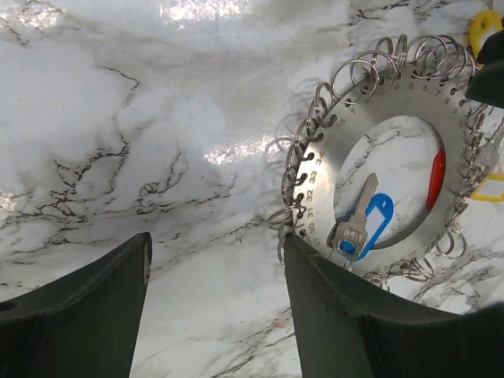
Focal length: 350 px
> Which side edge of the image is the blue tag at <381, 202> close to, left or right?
right
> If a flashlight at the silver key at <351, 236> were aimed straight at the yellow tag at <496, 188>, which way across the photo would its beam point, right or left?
right
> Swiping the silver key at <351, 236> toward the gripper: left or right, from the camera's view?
left
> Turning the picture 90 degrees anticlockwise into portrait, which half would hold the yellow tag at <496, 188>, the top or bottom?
top
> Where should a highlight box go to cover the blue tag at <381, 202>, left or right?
right
